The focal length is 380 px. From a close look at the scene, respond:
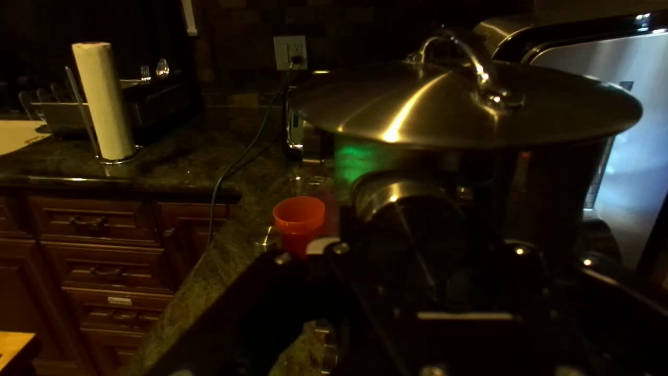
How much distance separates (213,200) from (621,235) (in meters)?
0.764

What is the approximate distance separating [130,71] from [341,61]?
0.692m

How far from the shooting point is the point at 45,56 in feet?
4.416

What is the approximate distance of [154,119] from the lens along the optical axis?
3.789 ft

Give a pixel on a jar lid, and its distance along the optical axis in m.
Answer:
(407, 219), 0.146 m

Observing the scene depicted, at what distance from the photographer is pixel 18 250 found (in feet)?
3.560

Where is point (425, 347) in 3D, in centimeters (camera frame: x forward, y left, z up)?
(7.4, -1.7, -3.1)

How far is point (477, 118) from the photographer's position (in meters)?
0.156

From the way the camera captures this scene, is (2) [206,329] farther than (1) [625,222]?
No

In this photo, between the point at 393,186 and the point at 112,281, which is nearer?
the point at 393,186

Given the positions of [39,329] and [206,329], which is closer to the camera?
[206,329]

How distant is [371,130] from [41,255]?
1.278 m

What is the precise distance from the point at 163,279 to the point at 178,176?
0.332 metres

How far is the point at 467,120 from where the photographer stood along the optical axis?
15.5 cm

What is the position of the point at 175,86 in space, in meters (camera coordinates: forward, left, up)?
(1.249, 0.530, 0.335)

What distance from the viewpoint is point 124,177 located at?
0.936m

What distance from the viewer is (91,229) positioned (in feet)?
3.333

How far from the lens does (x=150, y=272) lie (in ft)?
3.496
